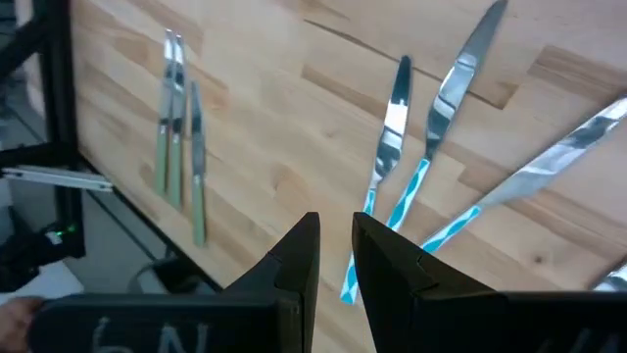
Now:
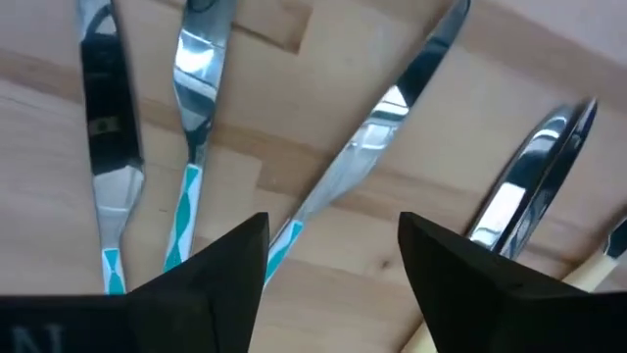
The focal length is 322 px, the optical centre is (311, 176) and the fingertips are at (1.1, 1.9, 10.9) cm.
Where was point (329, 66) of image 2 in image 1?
[522, 118]
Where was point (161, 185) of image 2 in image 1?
[406, 166]
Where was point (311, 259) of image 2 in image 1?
[480, 235]
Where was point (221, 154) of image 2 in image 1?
[443, 157]
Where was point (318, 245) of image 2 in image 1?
[489, 228]
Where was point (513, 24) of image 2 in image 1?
out of view
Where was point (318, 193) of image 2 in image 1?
[495, 194]
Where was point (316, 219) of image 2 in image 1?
[490, 210]
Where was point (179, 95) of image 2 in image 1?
[428, 121]
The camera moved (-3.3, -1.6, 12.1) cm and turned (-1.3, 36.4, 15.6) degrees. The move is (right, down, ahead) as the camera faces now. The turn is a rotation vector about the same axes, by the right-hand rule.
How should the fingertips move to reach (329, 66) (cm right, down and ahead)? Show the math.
In image 1: (522, 118)
Lens distortion: small
With the camera's turn undone = (522, 118) rotated by (1.3, -36.4, -15.6) degrees = (276, 99)
Shift in x = 276 − 329 = -53 px
Pixels from centre = 276 − 311 = -35 px
Depth = (focal length × move right − pixels from centre × move ahead) ÷ shift = (322 × (-3.3) − (-35) × 12.1) ÷ (-53) = (-1062.6 − (-423.5)) ÷ (-53) = -639.1 ÷ (-53) = 12.1 cm
Right of the camera = (x − centre x) × depth ÷ focal length = (329 − 311) × 12.1 ÷ 322 = 0.7 cm
Down from the camera = (y − centre y) × depth ÷ focal length = (66 − 176) × 12.1 ÷ 322 = -4.1 cm
From the fingertips = (right, down, depth) − fingertips = (0.7, -4.1, 12.1) − (1.1, 1.9, 10.9) = (-0.4, -6.0, 1.2) cm
If I closed now, would that point be between the fingertips? no
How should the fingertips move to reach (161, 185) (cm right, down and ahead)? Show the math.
In image 1: (406, 166)
Lens distortion: small
With the camera's turn undone = (406, 166) rotated by (1.3, -36.4, -15.6) degrees = (189, 161)
Shift in x = 189 − 161 = 28 px
Pixels from centre = 189 − 311 = -122 px
Depth = (focal length × move right − pixels from centre × move ahead) ÷ shift = (322 × (-3.3) − (-122) × 12.1) ÷ 28 = (-1062.6 − (-1476.2)) ÷ 28 = 413.6 ÷ 28 = 14.8 cm
Right of the camera = (x − centre x) × depth ÷ focal length = (161 − 311) × 14.8 ÷ 322 = -6.9 cm
Down from the camera = (y − centre y) × depth ÷ focal length = (185 − 176) × 14.8 ÷ 322 = 0.4 cm
From the fingertips = (right, down, depth) − fingertips = (-6.9, 0.4, 14.8) − (1.1, 1.9, 10.9) = (-8.0, -1.5, 3.9) cm
If I closed now, would that point be between the fingertips? no
